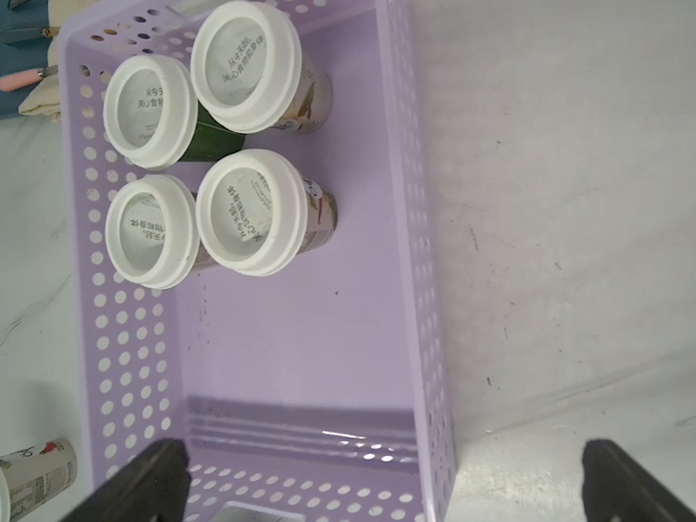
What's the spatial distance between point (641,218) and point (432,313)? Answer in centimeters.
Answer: approx 12.9 centimeters
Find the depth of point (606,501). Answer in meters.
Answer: Maybe 0.085 meters.
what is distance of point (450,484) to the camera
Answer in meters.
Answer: The camera is 0.258 meters from point (450,484).
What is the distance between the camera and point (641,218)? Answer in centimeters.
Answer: 21.6 centimeters.
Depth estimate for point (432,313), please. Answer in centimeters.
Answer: I'd estimate 24.6 centimeters.
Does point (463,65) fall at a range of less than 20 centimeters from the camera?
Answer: no
